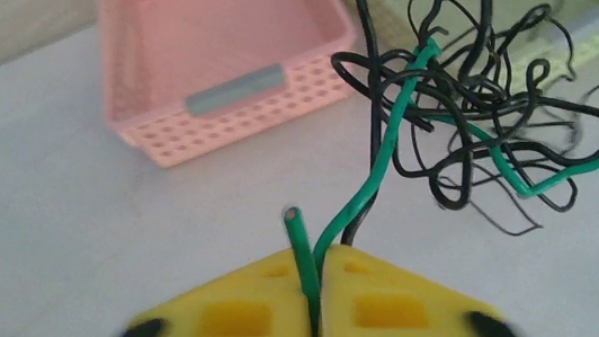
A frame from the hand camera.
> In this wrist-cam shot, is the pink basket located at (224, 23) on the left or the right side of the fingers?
left
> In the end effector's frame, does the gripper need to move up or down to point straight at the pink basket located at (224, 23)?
down
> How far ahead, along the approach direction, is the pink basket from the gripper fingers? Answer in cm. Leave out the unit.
42.6
